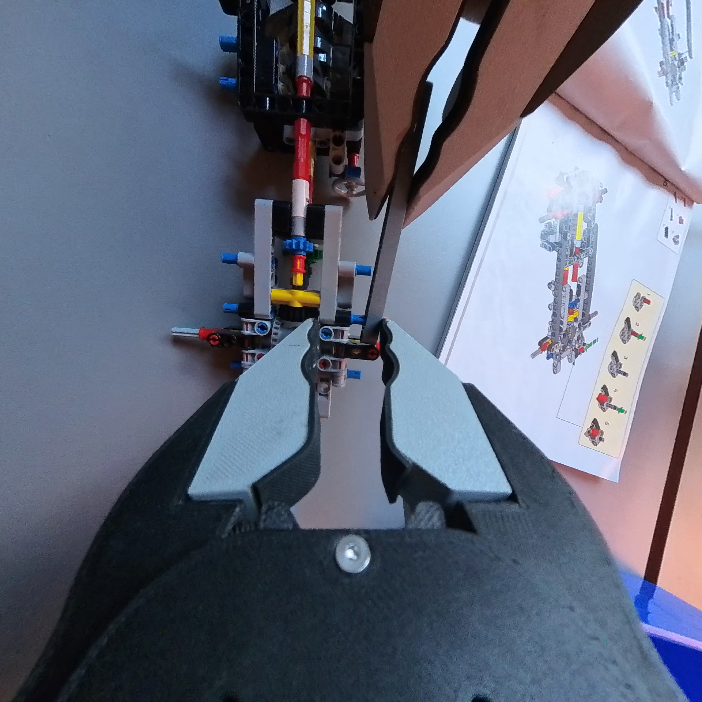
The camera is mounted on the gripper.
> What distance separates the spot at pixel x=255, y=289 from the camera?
141 mm
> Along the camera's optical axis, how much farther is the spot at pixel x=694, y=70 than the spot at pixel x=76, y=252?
91 mm
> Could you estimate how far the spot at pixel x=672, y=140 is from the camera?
227 mm
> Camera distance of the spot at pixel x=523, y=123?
214 mm
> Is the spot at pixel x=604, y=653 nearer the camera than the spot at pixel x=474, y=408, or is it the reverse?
the spot at pixel x=604, y=653
